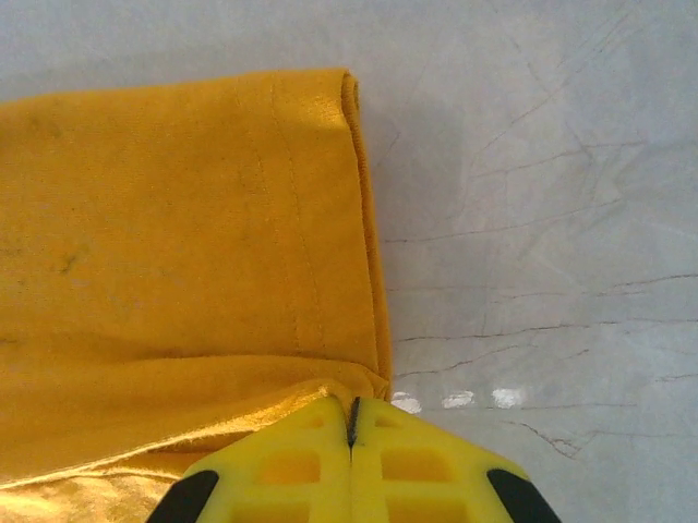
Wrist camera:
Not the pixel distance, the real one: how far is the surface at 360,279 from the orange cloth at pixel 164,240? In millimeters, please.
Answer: 52
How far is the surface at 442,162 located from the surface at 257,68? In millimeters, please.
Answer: 50
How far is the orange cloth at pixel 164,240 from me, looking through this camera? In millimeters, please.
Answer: 112
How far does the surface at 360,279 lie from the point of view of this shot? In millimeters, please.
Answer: 107
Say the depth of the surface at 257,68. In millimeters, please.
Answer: 102
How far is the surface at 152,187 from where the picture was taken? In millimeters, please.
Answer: 109
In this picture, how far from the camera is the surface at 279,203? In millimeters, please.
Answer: 106
